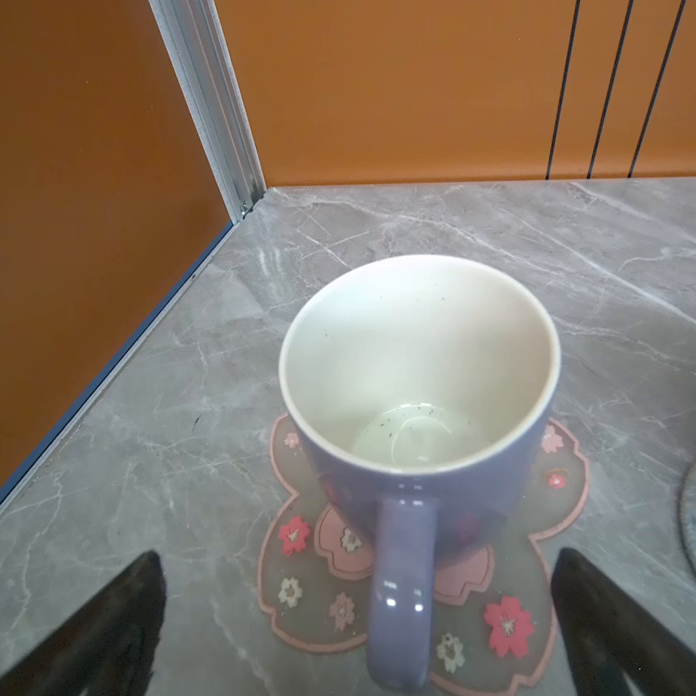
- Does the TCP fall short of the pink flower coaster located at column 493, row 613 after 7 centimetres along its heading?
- no
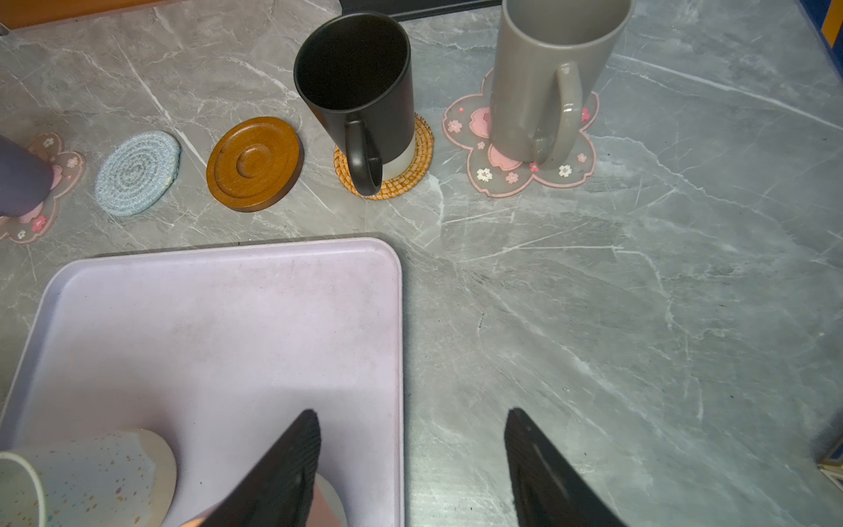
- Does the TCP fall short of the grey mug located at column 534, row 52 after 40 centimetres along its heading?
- no
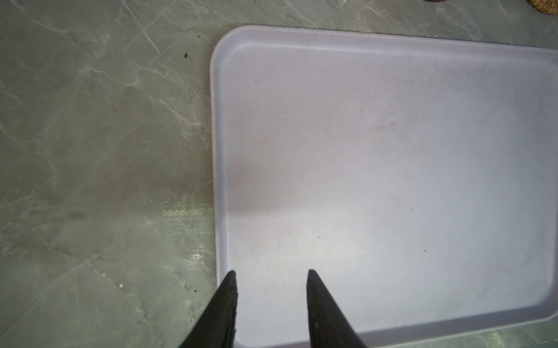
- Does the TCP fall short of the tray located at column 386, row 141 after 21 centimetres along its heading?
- no
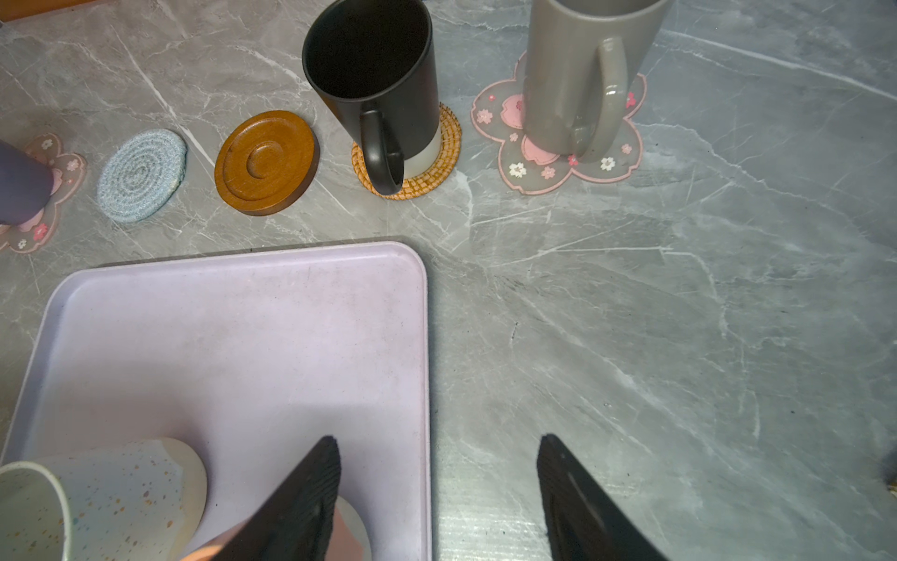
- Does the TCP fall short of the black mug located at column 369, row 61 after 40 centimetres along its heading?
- no
